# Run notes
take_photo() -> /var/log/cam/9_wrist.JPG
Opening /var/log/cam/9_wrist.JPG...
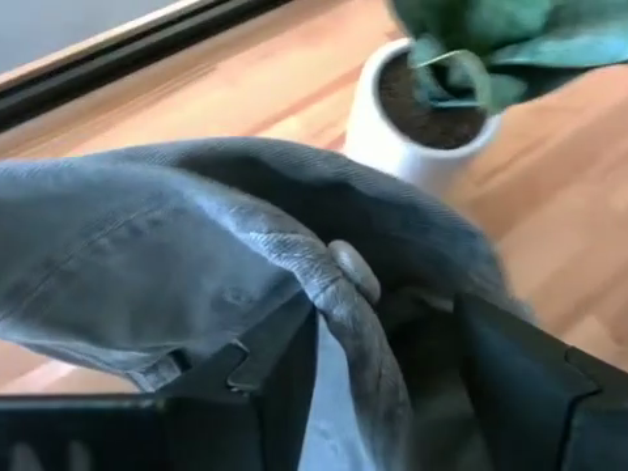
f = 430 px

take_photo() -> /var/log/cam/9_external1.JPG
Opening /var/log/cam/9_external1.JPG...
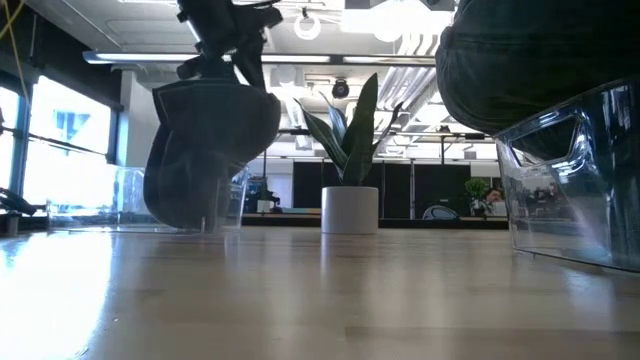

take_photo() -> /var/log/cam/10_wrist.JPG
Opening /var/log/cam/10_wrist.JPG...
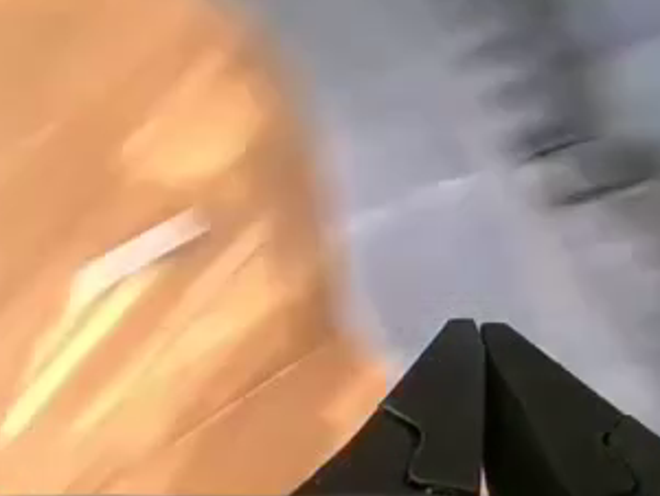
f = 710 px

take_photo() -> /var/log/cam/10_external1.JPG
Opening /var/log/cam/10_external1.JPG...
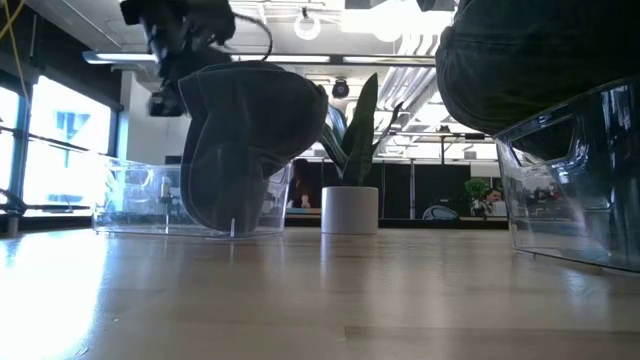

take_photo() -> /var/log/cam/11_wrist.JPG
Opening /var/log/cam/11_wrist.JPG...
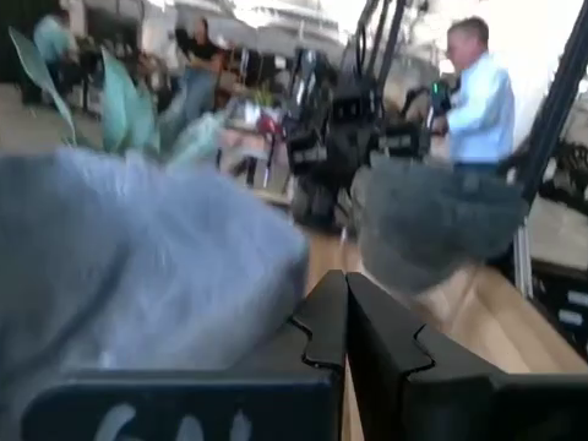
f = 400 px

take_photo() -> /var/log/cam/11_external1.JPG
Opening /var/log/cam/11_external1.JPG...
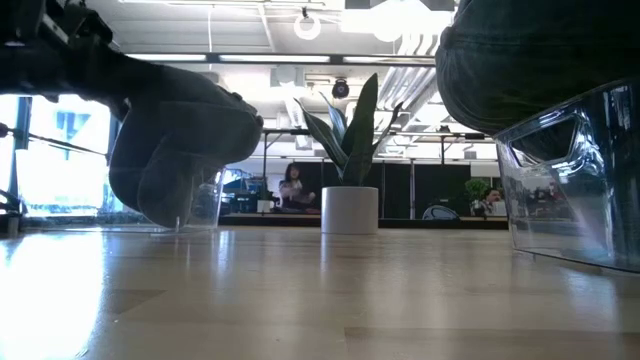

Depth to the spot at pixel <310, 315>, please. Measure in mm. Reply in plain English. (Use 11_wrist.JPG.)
The camera sees the spot at pixel <310, 315> at a depth of 77 millimetres.
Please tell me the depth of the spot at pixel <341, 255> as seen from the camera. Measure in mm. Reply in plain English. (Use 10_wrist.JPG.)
In camera coordinates, the spot at pixel <341, 255> has a depth of 267 millimetres.
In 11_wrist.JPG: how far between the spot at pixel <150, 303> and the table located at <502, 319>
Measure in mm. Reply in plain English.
A straight line from the spot at pixel <150, 303> to the table located at <502, 319> would be 479 millimetres long.
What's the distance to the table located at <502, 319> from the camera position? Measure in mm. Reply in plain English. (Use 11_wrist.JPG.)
The distance from the camera to the table located at <502, 319> is 504 millimetres.
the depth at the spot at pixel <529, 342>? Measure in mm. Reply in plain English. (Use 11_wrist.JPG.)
The spot at pixel <529, 342> lies at roughly 463 millimetres from the camera.
